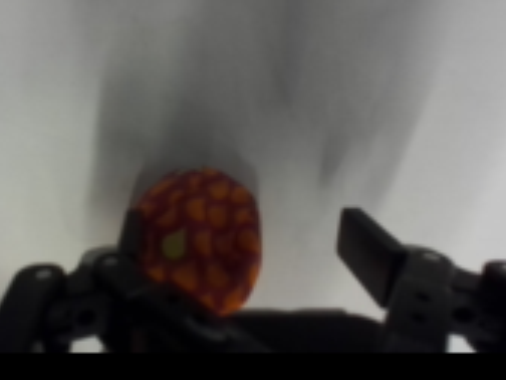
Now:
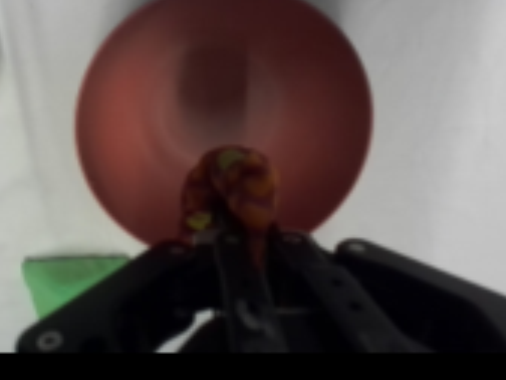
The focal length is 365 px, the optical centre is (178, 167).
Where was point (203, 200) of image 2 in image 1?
moved
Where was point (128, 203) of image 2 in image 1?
out of view
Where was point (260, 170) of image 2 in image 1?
moved
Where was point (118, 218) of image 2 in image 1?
out of view
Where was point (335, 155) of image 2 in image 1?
out of view
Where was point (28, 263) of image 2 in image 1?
out of view
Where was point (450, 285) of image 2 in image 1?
on the gripper
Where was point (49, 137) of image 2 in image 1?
out of view
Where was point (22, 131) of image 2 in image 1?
out of view
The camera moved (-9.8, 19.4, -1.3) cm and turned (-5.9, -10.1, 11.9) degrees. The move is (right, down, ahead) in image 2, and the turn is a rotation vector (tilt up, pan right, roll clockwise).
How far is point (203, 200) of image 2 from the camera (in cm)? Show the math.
In image 1: it moved, so can't triangulate
Depth ~ 14.9 cm
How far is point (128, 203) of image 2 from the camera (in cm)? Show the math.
In image 1: out of view, so can't triangulate
Depth ~ 25.1 cm
